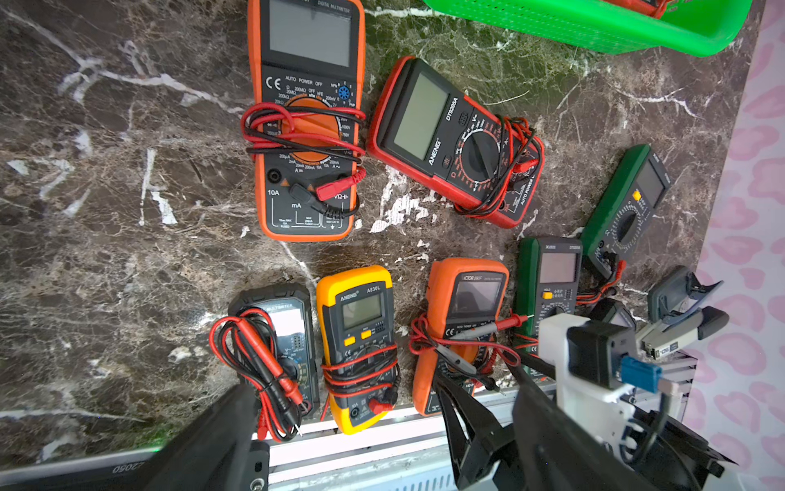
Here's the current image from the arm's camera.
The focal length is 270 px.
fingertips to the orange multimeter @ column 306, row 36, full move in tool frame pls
The fingertips will meet the orange multimeter @ column 306, row 36 after a gripper-frame move of 5.4 centimeters left, 12.3 centimeters up and 17.1 centimeters forward.
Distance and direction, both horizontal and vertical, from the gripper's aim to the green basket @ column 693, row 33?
Depth aside, aligning with the green basket @ column 693, row 33 needs a move of 28.1 centimeters right and 13.6 centimeters up.
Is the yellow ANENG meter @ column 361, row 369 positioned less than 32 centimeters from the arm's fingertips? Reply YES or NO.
YES
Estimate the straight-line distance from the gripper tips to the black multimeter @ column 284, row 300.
Measured at the fingertips, my distance to the black multimeter @ column 284, row 300 is 15.8 centimeters.
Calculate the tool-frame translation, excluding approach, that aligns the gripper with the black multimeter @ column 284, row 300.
Aligning the claw with the black multimeter @ column 284, row 300 in the gripper frame takes 8.3 centimeters left and 5.5 centimeters down.
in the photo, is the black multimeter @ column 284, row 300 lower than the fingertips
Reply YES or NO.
NO.
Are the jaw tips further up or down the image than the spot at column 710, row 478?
The jaw tips are further up in the image.
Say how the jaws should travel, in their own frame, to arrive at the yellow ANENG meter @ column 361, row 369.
The TCP reaches the yellow ANENG meter @ column 361, row 369 after a tool-frame translation of 2.1 centimeters left, 11.6 centimeters down and 11.1 centimeters forward.
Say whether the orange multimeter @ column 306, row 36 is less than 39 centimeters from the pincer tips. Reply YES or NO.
YES
